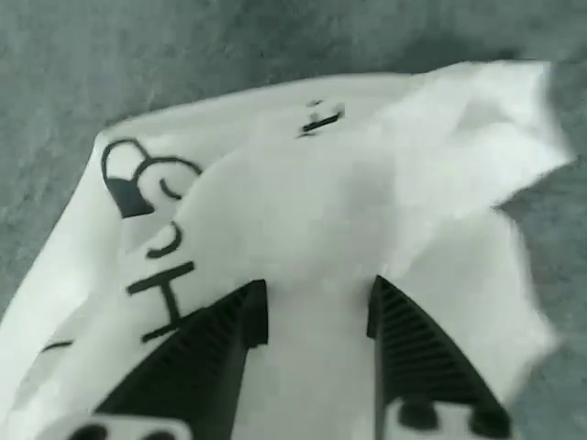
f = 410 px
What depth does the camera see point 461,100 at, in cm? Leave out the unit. 14.9
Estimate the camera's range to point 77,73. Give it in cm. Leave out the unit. 19.0
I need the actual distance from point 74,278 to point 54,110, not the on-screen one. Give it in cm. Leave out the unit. 7.8
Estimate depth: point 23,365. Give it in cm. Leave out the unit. 20.1
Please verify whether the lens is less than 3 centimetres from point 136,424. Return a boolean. False
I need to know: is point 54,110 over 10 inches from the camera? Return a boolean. False
